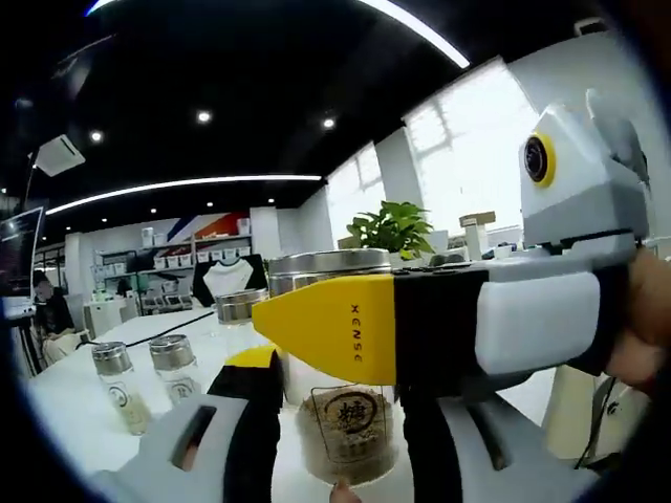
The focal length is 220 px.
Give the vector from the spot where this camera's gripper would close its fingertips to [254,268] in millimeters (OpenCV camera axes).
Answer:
(-499, 60, 1057)

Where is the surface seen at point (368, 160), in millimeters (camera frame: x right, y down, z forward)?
(425, -1451, 3406)

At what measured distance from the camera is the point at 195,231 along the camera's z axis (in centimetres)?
452.6

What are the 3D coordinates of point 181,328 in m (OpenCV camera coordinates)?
(-0.495, 0.244, 0.514)

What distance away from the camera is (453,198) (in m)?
2.252

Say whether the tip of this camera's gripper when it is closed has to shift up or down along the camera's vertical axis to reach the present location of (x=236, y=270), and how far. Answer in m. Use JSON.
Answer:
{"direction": "down", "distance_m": 0.075}

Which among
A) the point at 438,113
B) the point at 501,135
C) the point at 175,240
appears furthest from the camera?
the point at 175,240

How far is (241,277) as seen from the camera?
1161mm

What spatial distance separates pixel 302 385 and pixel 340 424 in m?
0.025

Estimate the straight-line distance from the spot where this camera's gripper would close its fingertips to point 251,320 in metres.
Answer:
0.091

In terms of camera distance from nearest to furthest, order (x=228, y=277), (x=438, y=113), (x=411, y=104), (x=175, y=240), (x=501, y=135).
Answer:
1. (x=228, y=277)
2. (x=501, y=135)
3. (x=438, y=113)
4. (x=411, y=104)
5. (x=175, y=240)

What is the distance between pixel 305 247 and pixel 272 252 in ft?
3.073

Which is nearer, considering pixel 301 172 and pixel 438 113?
pixel 438 113

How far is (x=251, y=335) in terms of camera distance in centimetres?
17.0

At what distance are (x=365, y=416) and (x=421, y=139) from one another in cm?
298.9

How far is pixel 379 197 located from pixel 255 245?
3.169 metres

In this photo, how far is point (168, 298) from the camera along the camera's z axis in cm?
331.8

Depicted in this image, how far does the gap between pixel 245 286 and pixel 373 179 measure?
279.8 cm

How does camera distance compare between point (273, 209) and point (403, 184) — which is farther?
point (273, 209)

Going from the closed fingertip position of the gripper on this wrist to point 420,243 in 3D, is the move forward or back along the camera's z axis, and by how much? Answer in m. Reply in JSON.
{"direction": "forward", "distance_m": 0.791}

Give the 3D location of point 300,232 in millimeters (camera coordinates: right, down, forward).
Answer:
(-1105, -450, 5699)

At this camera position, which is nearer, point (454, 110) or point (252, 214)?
point (454, 110)

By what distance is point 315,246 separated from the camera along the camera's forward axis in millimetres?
5283

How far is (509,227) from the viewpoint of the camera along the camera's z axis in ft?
5.619

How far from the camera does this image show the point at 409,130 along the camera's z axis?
8.509 ft

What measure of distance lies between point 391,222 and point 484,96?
85.37 inches

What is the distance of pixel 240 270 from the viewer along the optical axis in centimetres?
118.0
